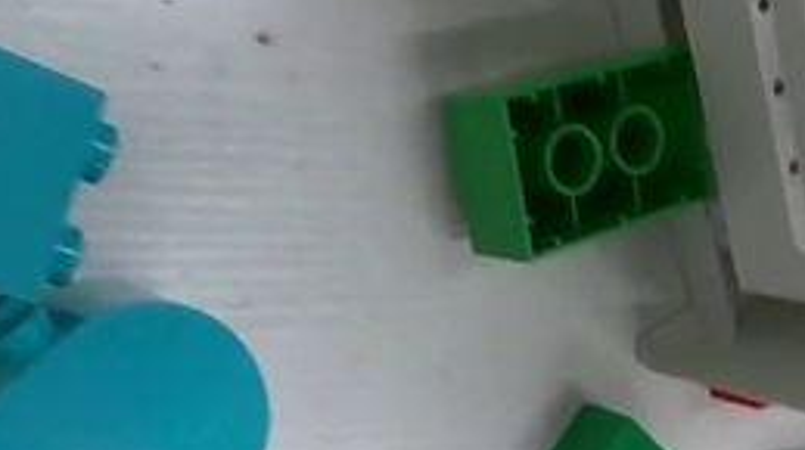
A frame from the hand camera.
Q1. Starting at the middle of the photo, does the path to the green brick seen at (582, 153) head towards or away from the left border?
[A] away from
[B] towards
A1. A

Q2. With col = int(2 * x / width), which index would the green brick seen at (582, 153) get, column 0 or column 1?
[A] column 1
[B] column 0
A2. A

